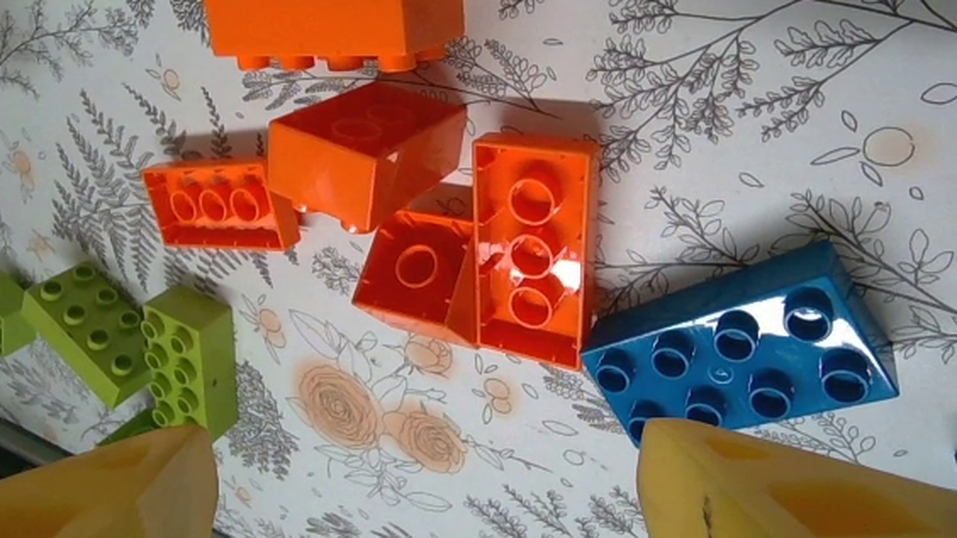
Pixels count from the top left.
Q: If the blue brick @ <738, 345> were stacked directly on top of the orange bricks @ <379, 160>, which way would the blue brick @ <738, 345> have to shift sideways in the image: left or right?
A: Left
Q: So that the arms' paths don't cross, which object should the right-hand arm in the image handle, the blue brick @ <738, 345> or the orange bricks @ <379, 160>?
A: The blue brick
